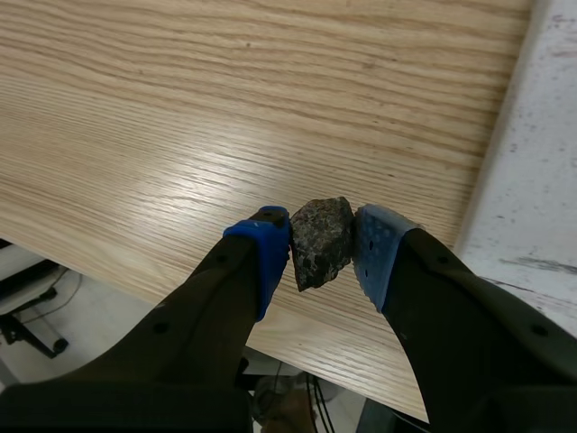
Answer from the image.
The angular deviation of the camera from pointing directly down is 33°.
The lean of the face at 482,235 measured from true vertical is 87°.
